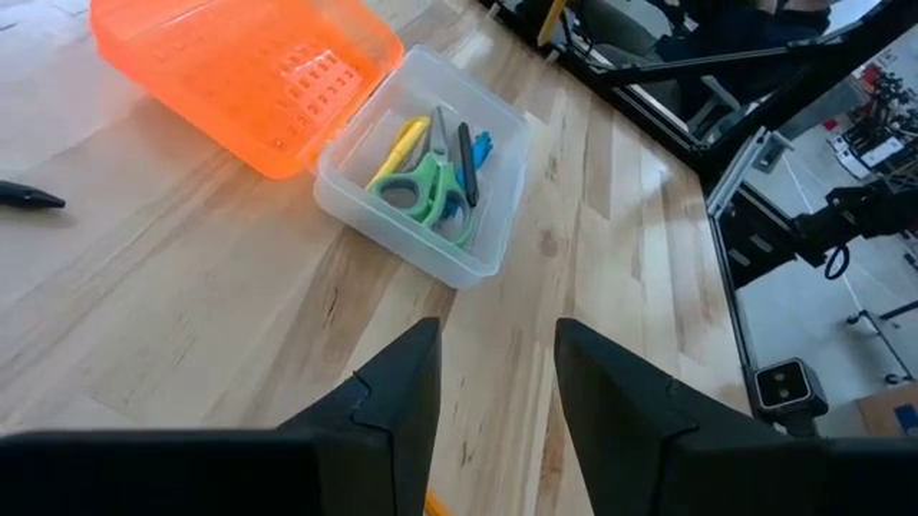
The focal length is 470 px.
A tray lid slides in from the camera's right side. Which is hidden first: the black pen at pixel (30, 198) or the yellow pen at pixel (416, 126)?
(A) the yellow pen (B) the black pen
A
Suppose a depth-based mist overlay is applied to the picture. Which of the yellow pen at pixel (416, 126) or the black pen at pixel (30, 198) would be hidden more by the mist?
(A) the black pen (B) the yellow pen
B
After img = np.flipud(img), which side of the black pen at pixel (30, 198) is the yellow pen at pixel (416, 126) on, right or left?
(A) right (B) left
A
